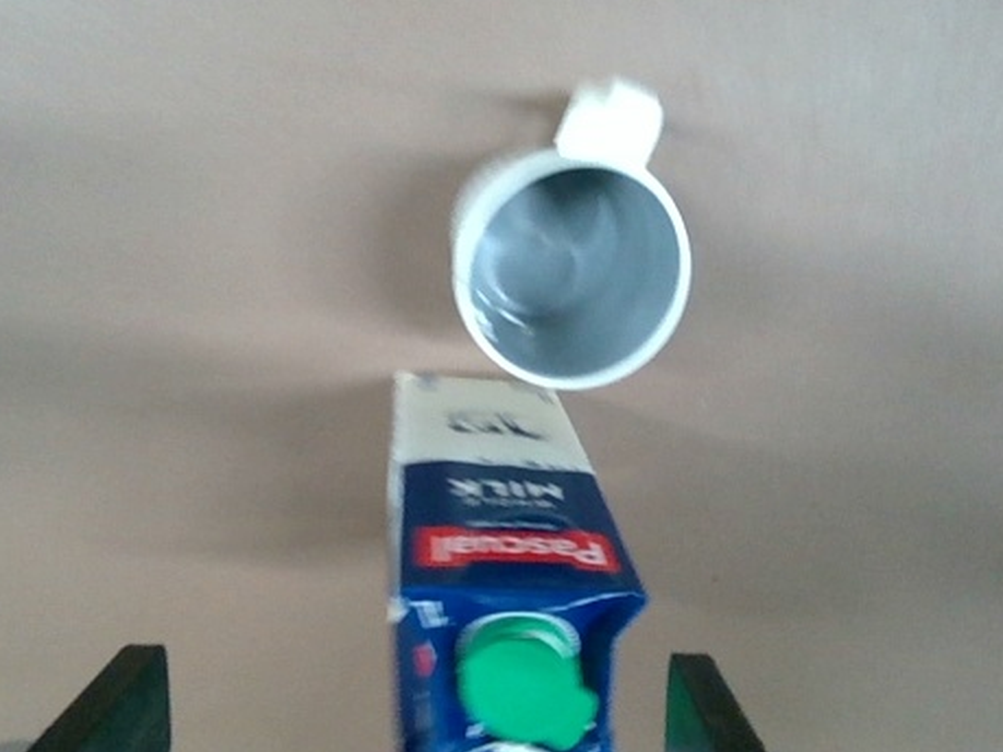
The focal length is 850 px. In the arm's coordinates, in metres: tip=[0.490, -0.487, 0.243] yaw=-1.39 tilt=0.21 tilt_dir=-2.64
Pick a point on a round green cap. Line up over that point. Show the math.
Round green cap: pixel (516, 665)
Spot straight below the gripper: (414, 363)
Error right in the picture ≈ 0.024 m
Error up in the picture ≈ -0.030 m
Picture right, in the arm's axes = (cos(yaw), sin(yaw)) = (cos(-1.39), sin(-1.39)) = (0.180, -0.984)
Picture up, in the arm's axes = (-sin(yaw), cos(yaw)) = (0.984, 0.180)
Move = error right × picture right + error up × picture up = 0.024 × (0.180, -0.984) + (-0.030) × (0.984, 0.180) = (-0.025, -0.029) m
Goal = tip + move = (0.490, -0.487) + (-0.025, -0.029) = (0.465, -0.516) m
Length of the move = √((-0.025)² + (-0.029)²) = 0.038 m
Lined up before moving (within 0.02 m)? 0.038 ≥ 0.02, so no
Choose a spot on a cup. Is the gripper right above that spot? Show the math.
Cup: pixel (569, 239)
Spot straight below the gripper: (414, 363)
Error right in the picture ≈ 0.073 m
Error up in the picture ≈ 0.057 m
Picture right, in the arm's axes = (cos(yaw), sin(yaw)) = (cos(-1.39), sin(-1.39)) = (0.180, -0.984)
Picture up, in the arm's axes = (-sin(yaw), cos(yaw)) = (0.984, 0.180)
Move = error right × picture right + error up × picture up = 0.073 × (0.180, -0.984) + 0.057 × (0.984, 0.180) = (0.069, -0.062) m
Goal = tip + move = (0.490, -0.487) + (0.069, -0.062) = (0.559, -0.549) m
Length of the move = √(0.069² + (-0.062)²) = 0.093 m
Lined up (within 0.02 m)? 0.093 ≥ 0.02, so no
